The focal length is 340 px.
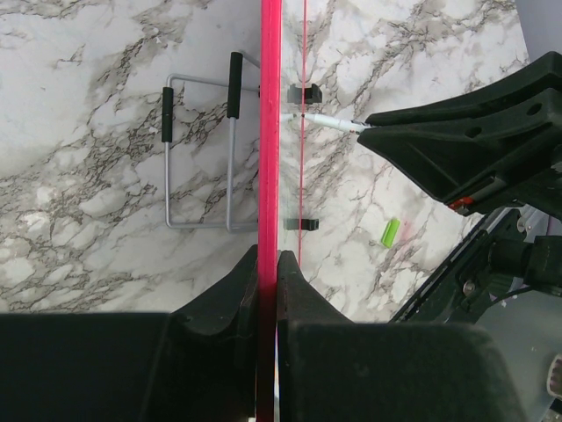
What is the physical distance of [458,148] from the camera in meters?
0.225

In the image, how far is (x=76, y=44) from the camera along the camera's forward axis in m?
0.302

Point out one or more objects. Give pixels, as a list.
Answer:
- wire stand (198, 149)

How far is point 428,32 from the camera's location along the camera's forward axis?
1.647ft

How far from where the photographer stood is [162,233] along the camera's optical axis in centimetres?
35.1

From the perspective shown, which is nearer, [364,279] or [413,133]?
[413,133]

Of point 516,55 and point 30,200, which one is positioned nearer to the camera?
point 30,200

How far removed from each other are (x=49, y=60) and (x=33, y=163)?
0.090 meters

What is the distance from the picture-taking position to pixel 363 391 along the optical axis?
0.098 feet

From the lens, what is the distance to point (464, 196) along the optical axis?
243 mm

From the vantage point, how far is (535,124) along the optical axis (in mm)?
179

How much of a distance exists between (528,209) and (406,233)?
328 millimetres

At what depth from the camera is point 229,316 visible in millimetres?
75

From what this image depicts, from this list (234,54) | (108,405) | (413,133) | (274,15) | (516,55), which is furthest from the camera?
(516,55)

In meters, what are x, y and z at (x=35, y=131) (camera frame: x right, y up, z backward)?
(-0.215, 0.072, -0.294)

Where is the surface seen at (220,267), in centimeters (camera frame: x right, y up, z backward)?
(-6.9, -5.8, -38.2)

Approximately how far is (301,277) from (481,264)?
60.2cm

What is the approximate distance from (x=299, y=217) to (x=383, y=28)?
28.4 centimetres
